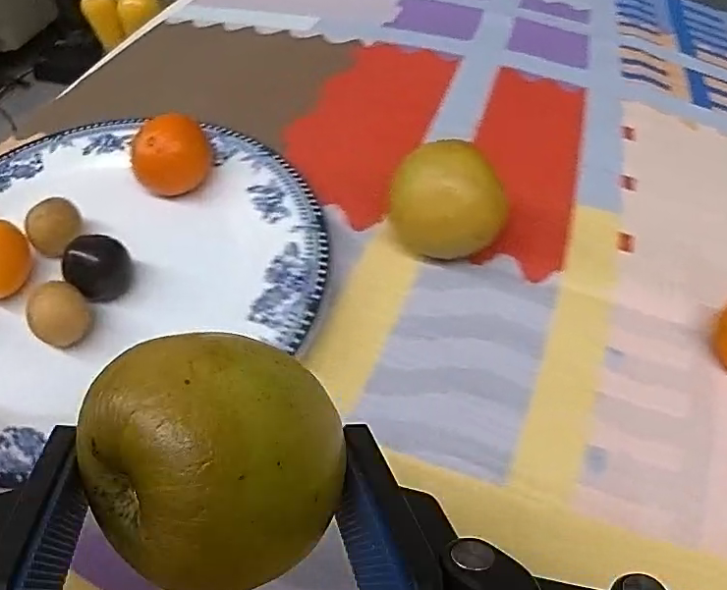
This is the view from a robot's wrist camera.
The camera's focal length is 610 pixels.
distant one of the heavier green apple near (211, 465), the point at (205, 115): the point at (205, 115)
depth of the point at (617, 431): 0.21 meters
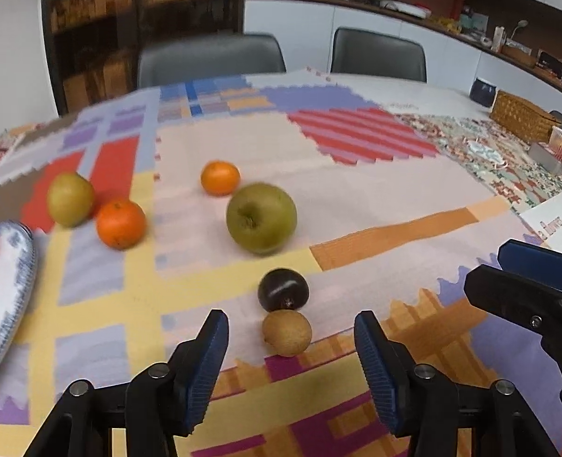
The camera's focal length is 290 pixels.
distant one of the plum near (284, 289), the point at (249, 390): the plum near (284, 289)
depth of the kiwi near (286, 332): 0.14 meters
